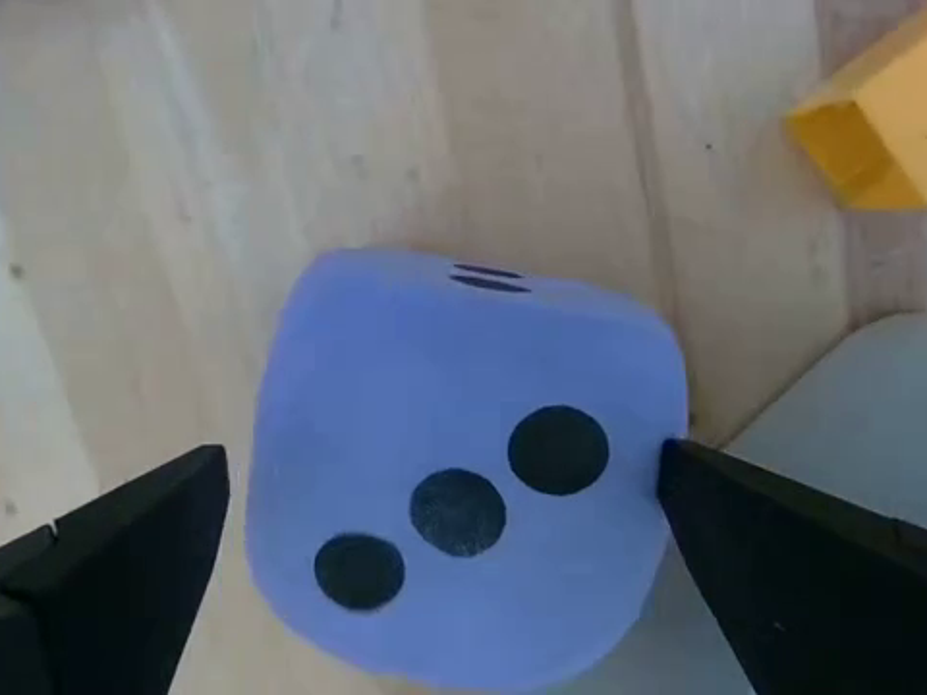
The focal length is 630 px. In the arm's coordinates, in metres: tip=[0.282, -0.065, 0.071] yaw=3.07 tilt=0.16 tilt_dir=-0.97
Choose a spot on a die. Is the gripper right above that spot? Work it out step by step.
Die: at (464, 491)
Spot straight below the gripper: (439, 463)
Error right in the image ≈ 0.004 m
Error up in the image ≈ -0.005 m
Image right, in the arm's axes = (cos(yaw), sin(yaw)) = (cos(3.07), sin(3.07)) = (-0.997, 0.072)
Image up, in the arm's axes = (-sin(yaw), cos(yaw)) = (-0.072, -0.997)
Move = error right × image right + error up × image up = 0.004 × (-0.997, 0.072) + (-0.005) × (-0.072, -0.997) = (-0.004, 0.005) m
Goal = tip + move = (0.282, -0.065) + (-0.004, 0.005) = (0.278, -0.060) m
Distance to move = √((-0.004)² + 0.005²) = 0.006 m
Lined up (within 0.02 m)? 0.006 < 0.02, so yes
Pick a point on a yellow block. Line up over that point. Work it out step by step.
Yellow block: at (898, 124)
Spot straight below the gripper: (439, 463)
Error right in the image ≈ 0.094 m
Error up in the image ≈ 0.061 m
Image right, in the arm's axes = (cos(yaw), sin(yaw)) = (cos(3.07), sin(3.07)) = (-0.997, 0.072)
Image up, in the arm's axes = (-sin(yaw), cos(yaw)) = (-0.072, -0.997)
Move = error right × image right + error up × image up = 0.094 × (-0.997, 0.072) + 0.061 × (-0.072, -0.997) = (-0.098, -0.054) m
Goal = tip + move = (0.282, -0.065) + (-0.098, -0.054) = (0.184, -0.119) m
Distance to move = √((-0.098)² + (-0.054)²) = 0.112 m
Lined up before moving (within 0.02 m)? 0.112 ≥ 0.02, so no
